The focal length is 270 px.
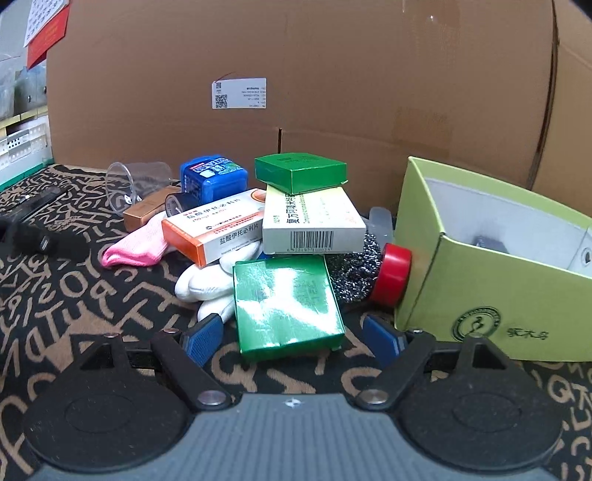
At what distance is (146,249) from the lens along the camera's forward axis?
0.21 meters

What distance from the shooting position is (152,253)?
0.21m

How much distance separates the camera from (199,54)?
28.7cm

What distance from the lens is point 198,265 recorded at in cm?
19.0

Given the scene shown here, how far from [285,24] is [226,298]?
12.03 inches

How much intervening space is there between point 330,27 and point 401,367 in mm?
329

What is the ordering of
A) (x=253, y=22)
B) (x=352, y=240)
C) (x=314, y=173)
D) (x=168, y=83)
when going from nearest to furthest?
(x=352, y=240), (x=314, y=173), (x=253, y=22), (x=168, y=83)

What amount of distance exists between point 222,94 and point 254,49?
0.247 feet

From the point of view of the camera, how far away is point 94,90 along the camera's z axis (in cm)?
35.6

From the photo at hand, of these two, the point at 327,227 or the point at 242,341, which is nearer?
the point at 242,341

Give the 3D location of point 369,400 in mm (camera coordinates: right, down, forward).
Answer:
(18, 34, 54)

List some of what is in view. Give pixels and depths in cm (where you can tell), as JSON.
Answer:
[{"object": "blue box", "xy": [213, 178], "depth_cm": 24.7}, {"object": "cardboard wall", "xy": [333, 93], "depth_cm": 27.8}, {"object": "red cap", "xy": [394, 274], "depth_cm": 17.8}, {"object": "copper-coloured box", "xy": [146, 213], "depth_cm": 24.9}, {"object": "clear plastic cup", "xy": [135, 183]}, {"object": "white glove", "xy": [207, 281], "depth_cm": 17.4}]

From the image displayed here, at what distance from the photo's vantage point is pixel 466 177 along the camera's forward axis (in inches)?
9.12

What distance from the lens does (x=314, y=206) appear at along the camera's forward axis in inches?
7.69

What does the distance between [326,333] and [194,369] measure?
0.09 metres

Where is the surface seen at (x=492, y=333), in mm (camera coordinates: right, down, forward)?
(132, 55, 140)

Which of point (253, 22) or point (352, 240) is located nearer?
point (352, 240)

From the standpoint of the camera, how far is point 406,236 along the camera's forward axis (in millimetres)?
214
